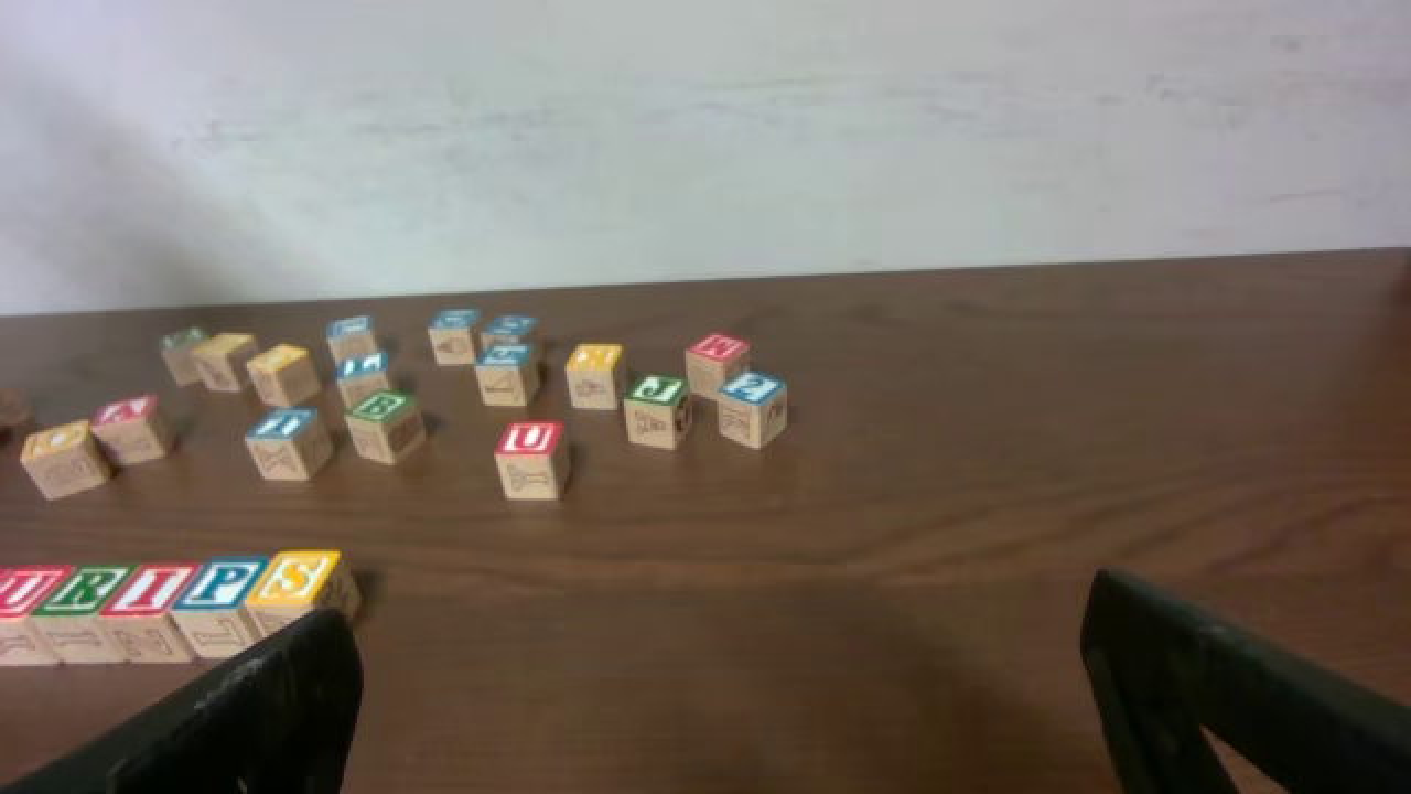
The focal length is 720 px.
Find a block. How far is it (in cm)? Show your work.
Location: (292, 442)
Opposite edges: (289, 409), (289, 479)
Size in the image = 479 - 409 = 70 px
True size ≈ 4.1 cm
Depth = focal length * true size / size in the image = 720 * 4.1 / 70 = 42.2 cm
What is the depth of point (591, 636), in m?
0.303
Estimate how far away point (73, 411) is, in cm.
49.6
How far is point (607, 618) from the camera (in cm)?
31.1
